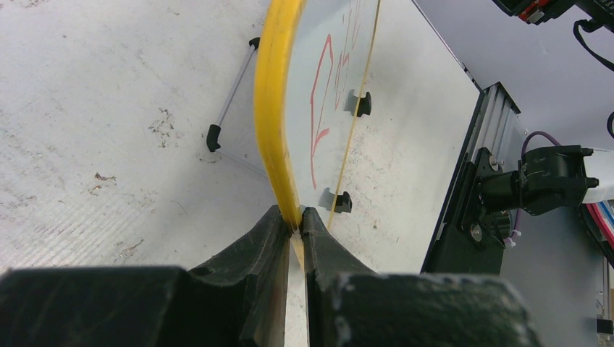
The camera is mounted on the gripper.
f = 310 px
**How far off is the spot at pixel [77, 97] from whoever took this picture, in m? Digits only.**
0.248

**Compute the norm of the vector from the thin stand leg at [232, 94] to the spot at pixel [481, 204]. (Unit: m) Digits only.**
0.436

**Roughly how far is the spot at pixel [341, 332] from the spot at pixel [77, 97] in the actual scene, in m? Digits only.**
0.298

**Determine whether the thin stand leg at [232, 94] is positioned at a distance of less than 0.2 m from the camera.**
No.

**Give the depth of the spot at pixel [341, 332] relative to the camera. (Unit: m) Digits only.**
0.029

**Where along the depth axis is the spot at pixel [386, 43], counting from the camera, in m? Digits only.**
0.500

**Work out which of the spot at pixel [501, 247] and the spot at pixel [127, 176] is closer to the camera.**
spot at pixel [127, 176]

